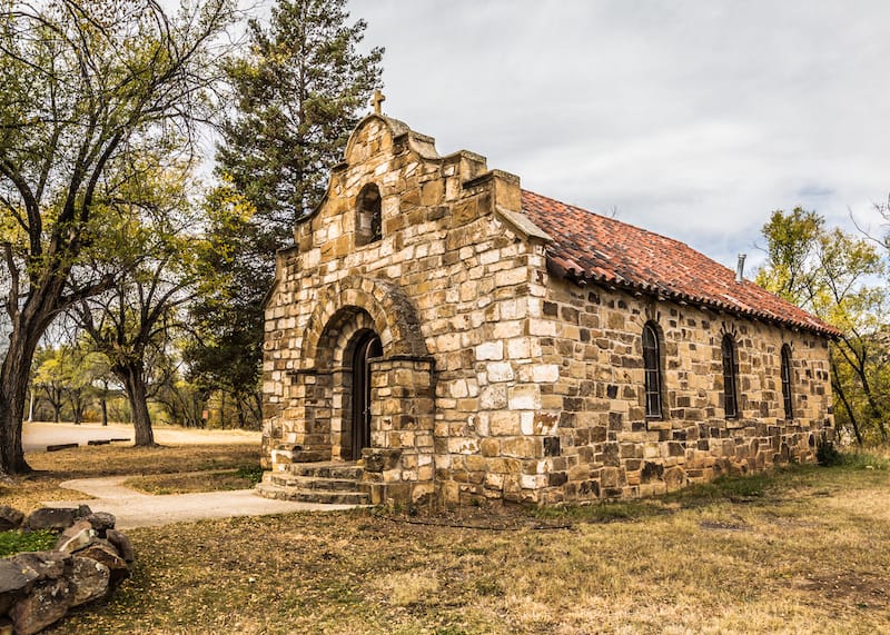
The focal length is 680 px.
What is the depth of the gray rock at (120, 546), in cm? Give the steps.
Edges: (108, 529), (133, 562)
True size ≈ 37.6 cm
Size in pixels = sqrt((133 - 108)^2 + (562 - 529)^2) = 41 px
Depth = focal length * true size / size in pixels = 680 * 37.6 / 41 = 623.6 cm
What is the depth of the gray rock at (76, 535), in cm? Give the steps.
Edges: (56, 550), (92, 525)
True size ≈ 37.9 cm
Size in pixels = sqrt((92 - 56)^2 + (550 - 525)^2) = 44 px
Depth = focal length * true size / size in pixels = 680 * 37.9 / 44 = 585.7 cm
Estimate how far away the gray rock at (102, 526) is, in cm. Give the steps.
Edges: (90, 514), (105, 536)
True size ≈ 24.6 cm
Size in pixels = sqrt((105 - 90)^2 + (536 - 514)^2) = 27 px
Depth = focal length * true size / size in pixels = 680 * 24.6 / 27 = 619.6 cm
